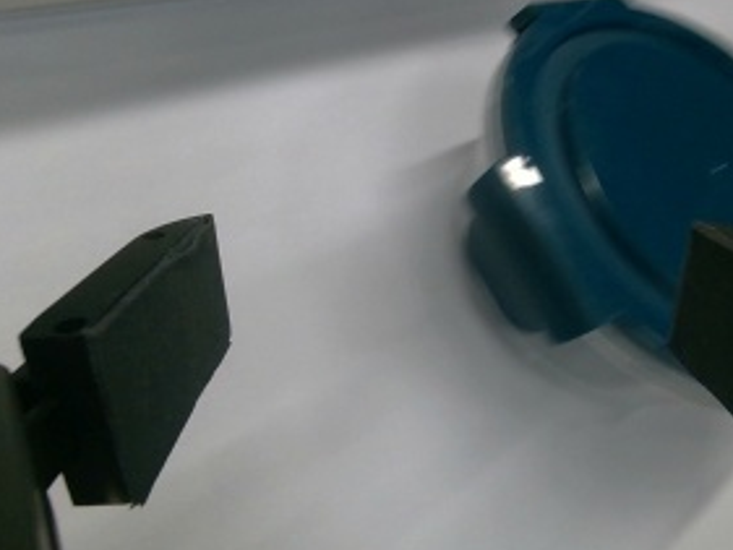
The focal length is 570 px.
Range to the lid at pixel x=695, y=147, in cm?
Approx. 17.6 cm
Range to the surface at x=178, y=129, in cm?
Approx. 20.3 cm
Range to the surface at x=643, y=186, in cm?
Approx. 16.0 cm
